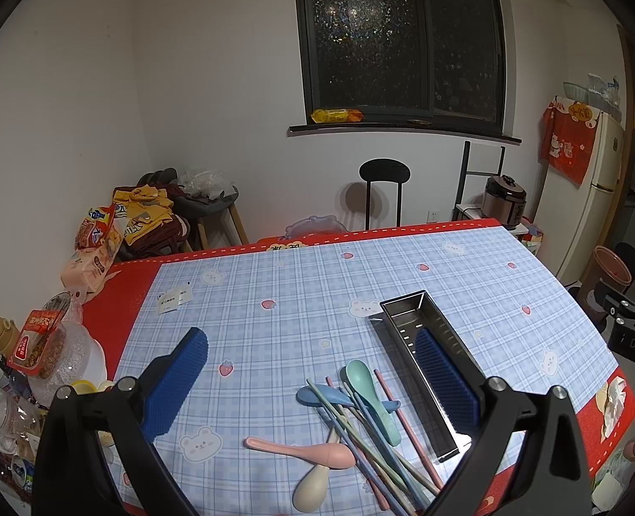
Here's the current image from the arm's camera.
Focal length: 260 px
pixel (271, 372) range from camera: 1.2 ft
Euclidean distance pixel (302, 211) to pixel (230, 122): 2.1 ft
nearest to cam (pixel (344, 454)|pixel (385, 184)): pixel (344, 454)
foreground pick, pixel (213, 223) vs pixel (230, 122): pixel (230, 122)
